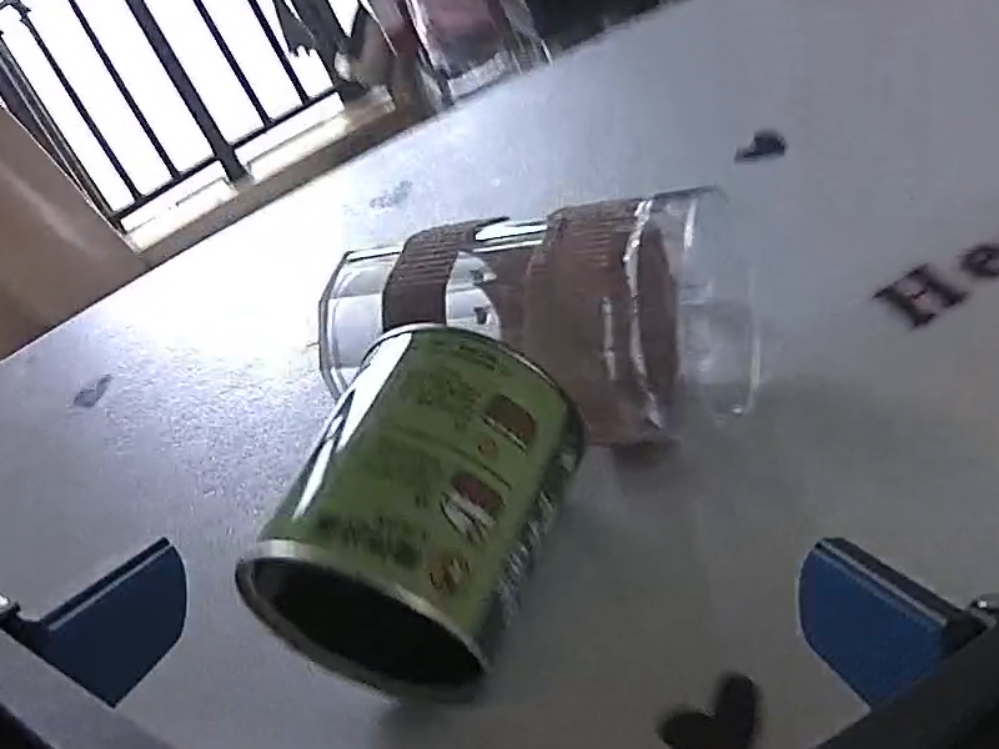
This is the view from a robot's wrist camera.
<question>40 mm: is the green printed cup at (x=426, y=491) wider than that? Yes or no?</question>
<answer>Yes.</answer>
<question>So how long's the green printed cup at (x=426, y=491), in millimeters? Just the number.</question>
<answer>105</answer>
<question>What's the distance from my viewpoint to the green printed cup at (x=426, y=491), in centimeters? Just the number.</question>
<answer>23.2</answer>
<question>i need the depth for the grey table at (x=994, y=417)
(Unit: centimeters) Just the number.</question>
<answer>25.2</answer>
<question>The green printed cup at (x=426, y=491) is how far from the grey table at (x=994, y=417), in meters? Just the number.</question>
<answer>0.169</answer>
